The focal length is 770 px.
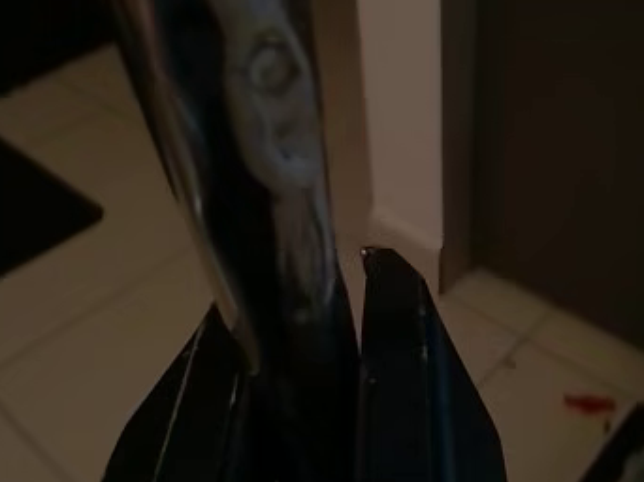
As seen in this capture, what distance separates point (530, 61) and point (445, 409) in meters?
0.843

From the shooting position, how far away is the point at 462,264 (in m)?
1.109

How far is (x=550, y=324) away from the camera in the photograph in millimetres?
1020

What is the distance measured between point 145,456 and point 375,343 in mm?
24

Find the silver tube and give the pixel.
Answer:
(217,96)

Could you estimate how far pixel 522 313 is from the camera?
41.12 inches

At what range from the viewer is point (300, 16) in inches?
2.42

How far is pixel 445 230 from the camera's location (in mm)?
1041

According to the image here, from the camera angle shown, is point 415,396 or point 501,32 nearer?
point 415,396

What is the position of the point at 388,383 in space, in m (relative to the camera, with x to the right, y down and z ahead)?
(0.006, 0.013, 0.072)

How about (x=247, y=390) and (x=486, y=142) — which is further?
(x=486, y=142)

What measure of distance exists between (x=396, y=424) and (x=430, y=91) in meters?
0.880

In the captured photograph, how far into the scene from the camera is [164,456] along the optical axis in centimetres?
7.3

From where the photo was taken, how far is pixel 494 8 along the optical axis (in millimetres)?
850

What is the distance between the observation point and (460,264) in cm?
110.5

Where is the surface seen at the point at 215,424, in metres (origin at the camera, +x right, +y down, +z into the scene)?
(-0.010, 0.017, 0.074)

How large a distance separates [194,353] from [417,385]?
26 millimetres
